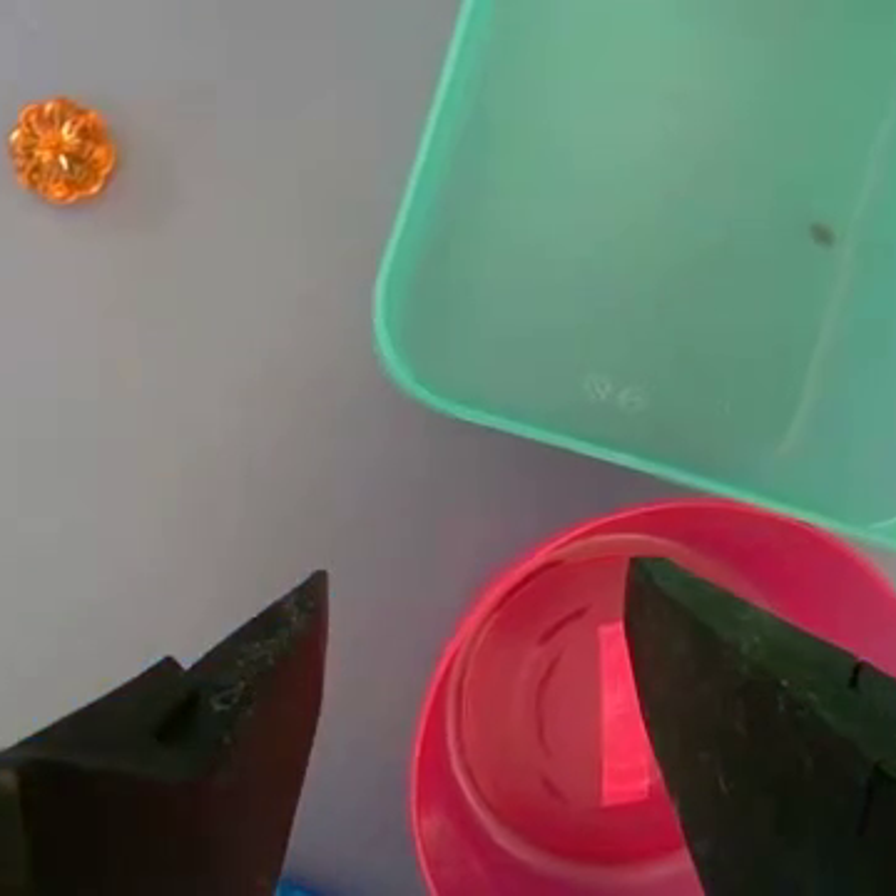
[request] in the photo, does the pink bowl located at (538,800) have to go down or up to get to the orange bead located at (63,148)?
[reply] up
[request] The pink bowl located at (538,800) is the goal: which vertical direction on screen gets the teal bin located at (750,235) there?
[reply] down
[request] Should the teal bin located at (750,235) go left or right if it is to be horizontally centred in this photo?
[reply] left
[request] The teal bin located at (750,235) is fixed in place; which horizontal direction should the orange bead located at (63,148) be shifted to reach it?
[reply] right
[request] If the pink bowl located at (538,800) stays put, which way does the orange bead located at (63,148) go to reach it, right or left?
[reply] right
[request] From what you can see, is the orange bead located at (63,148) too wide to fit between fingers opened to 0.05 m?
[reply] no
